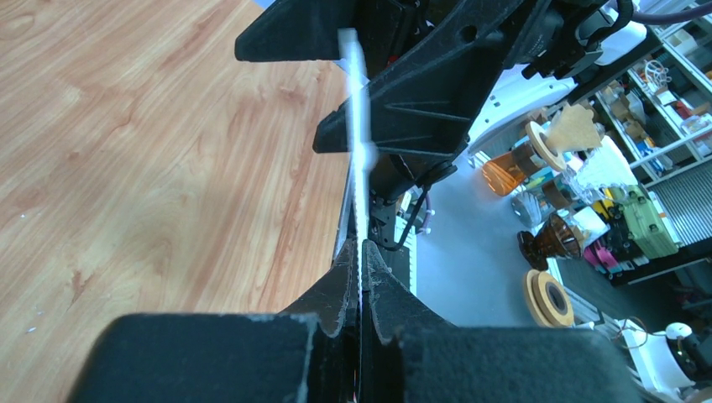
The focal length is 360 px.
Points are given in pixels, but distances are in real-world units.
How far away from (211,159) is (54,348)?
0.210 m

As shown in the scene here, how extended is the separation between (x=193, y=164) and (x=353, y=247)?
0.296 m

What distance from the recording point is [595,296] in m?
3.198

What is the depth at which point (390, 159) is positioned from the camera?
1.568 ft

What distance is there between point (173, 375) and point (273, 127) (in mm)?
465

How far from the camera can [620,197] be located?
384.7cm

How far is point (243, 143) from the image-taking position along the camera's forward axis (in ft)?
1.391

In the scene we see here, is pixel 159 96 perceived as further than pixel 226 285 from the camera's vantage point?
Yes

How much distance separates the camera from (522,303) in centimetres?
65.0

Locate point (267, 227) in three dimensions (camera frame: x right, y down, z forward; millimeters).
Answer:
(-102, 25, 387)

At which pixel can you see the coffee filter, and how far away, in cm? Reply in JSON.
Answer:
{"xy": [357, 126], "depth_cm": 16.3}

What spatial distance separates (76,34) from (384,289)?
0.433m

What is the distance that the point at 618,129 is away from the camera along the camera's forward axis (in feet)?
13.406

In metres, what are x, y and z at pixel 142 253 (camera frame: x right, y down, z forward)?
(-0.181, 0.040, 0.296)

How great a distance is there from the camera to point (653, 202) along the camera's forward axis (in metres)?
3.598

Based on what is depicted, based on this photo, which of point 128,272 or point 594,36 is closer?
point 594,36

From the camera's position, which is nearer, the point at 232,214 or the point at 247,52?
the point at 247,52

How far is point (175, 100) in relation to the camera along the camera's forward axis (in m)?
0.393
